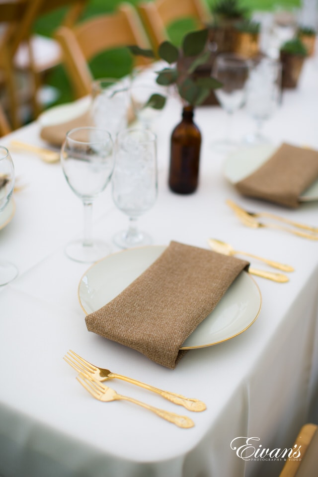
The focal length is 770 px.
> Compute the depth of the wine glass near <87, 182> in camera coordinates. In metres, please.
The camera is separated from the wine glass near <87, 182> by 1.157 m.
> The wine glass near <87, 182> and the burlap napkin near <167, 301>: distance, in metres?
The distance from the wine glass near <87, 182> to the burlap napkin near <167, 301> is 0.235 m.
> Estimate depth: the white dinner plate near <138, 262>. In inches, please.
The white dinner plate near <138, 262> appears at a camera distance of 45.3 in.
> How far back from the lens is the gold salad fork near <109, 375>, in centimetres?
The z-distance from the camera to the gold salad fork near <109, 375> is 95.4 cm.
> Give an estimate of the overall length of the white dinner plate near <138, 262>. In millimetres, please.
The true length of the white dinner plate near <138, 262>, not its pixel size, is 244 mm.
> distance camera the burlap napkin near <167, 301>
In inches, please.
From where the picture was taken, the burlap napkin near <167, 301> is about 41.2 in away.
